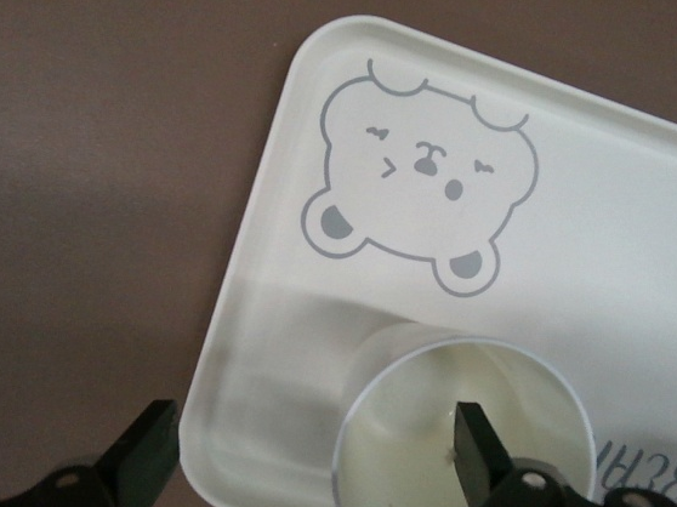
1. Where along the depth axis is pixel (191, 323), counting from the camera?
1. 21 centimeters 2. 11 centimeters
1
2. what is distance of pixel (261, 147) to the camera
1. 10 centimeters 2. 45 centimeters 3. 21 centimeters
3
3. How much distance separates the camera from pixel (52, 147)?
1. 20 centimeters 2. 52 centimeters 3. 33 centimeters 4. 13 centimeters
1
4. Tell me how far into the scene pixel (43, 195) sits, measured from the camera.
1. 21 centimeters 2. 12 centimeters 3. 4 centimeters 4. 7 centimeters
1
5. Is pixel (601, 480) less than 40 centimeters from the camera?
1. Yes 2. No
1
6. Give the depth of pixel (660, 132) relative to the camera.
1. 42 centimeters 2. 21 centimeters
2
